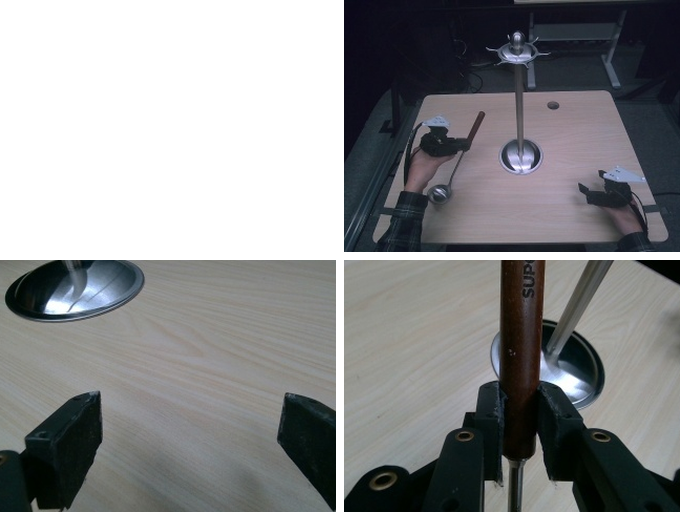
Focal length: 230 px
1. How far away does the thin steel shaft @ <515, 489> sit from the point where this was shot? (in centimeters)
10.0 cm
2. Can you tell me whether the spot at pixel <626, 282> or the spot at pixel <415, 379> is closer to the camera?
the spot at pixel <415, 379>
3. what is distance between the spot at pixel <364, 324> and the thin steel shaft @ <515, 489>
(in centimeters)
26.8 cm
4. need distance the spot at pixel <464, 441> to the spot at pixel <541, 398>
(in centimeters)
3.8 cm
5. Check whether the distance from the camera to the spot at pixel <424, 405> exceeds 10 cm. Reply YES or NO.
YES
